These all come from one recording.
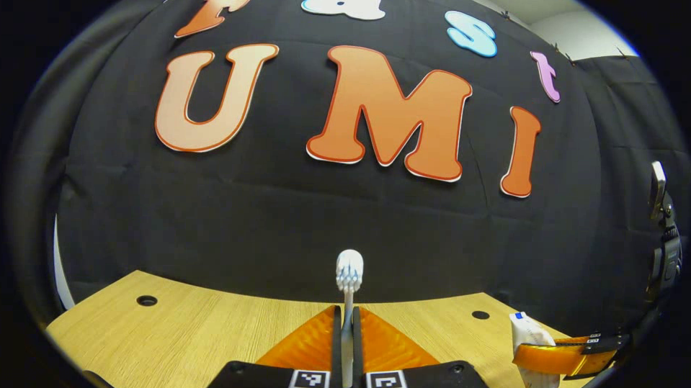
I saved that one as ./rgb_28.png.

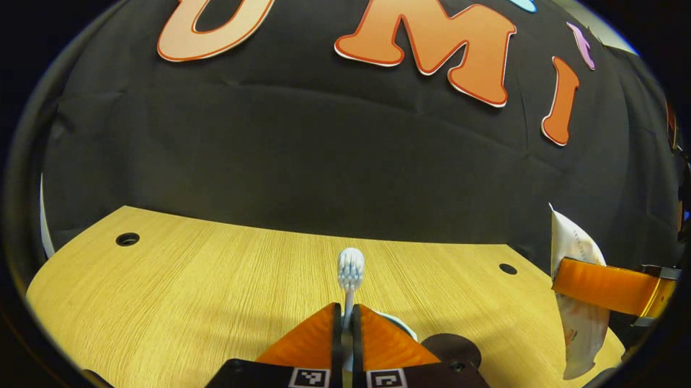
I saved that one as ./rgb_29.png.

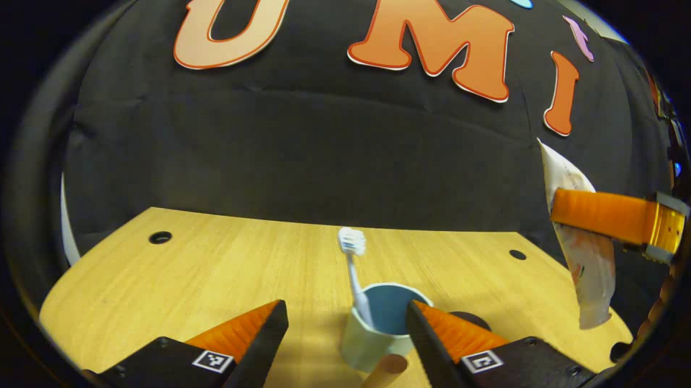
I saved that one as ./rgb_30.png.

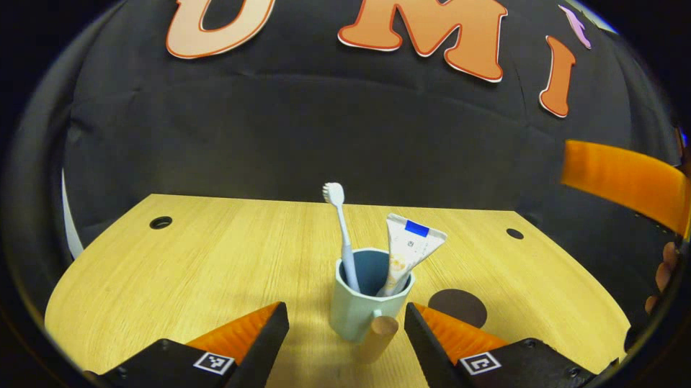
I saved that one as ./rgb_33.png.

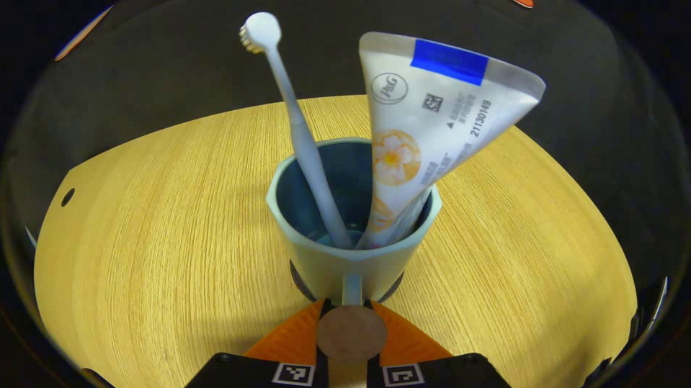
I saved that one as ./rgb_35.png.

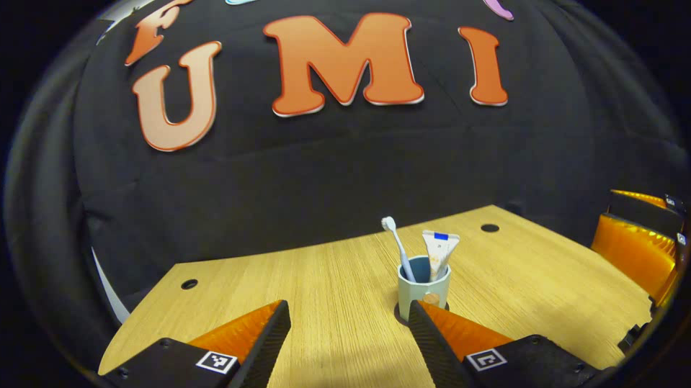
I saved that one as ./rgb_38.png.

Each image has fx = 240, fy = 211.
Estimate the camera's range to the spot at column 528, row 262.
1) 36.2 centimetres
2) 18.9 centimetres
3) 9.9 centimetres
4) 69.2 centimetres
1)

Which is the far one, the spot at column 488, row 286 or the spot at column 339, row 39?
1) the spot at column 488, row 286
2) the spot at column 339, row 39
2)

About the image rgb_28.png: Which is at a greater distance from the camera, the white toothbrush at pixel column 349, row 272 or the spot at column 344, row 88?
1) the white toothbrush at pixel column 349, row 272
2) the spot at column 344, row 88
2)

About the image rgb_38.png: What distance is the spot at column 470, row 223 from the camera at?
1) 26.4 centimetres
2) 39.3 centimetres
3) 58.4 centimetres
3)

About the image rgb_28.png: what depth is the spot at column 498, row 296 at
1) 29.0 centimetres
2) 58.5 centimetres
2)

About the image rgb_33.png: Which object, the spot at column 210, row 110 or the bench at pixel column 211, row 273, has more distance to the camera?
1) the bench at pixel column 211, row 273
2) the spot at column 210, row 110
2)

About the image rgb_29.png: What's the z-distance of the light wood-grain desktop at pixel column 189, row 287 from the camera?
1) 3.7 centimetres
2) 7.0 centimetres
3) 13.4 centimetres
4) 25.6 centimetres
4)

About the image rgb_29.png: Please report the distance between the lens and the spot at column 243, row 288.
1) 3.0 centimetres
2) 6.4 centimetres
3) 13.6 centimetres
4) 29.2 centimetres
4)

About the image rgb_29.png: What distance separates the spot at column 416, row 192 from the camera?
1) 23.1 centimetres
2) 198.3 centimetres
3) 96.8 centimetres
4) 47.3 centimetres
4)

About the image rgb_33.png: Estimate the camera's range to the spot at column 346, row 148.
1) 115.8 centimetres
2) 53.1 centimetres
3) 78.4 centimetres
2)

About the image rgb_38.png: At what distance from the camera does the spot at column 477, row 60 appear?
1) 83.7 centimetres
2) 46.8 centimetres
2)

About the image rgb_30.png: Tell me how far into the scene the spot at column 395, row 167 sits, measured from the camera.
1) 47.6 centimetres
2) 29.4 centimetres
1)

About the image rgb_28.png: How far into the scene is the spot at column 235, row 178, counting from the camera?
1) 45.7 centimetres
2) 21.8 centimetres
1)

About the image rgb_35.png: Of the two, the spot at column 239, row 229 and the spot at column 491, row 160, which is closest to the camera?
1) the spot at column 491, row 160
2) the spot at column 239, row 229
2)

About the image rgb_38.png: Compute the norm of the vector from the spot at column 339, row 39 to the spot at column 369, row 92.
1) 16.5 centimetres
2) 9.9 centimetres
1)

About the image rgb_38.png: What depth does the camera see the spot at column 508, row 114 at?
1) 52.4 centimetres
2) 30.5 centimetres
1)

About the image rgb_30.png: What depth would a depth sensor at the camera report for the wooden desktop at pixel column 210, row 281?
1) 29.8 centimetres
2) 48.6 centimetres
1)

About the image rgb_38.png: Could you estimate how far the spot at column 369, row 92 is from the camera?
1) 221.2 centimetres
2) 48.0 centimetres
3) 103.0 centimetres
2)

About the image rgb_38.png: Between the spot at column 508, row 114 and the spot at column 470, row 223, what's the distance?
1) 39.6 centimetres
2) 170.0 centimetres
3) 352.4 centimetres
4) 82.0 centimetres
1)

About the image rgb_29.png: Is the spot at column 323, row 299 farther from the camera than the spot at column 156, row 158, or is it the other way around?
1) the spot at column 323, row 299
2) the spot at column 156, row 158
2)

